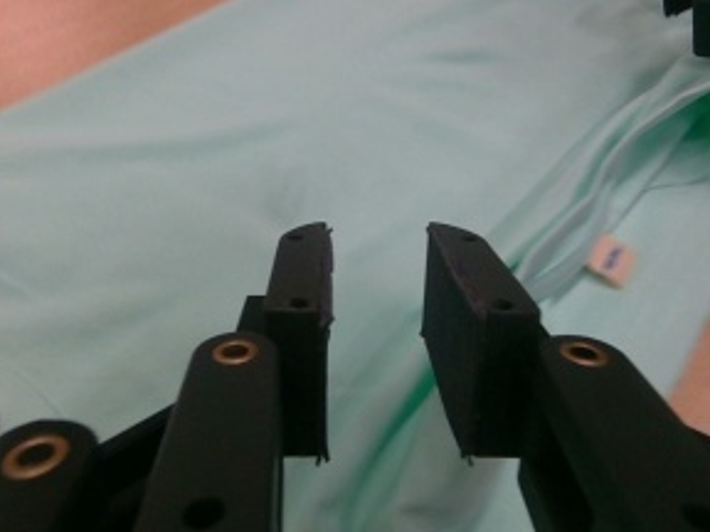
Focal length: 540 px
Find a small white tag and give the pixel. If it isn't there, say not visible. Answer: 610,264
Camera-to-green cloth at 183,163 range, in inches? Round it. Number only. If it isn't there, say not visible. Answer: 7
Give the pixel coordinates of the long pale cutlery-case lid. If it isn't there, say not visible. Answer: not visible
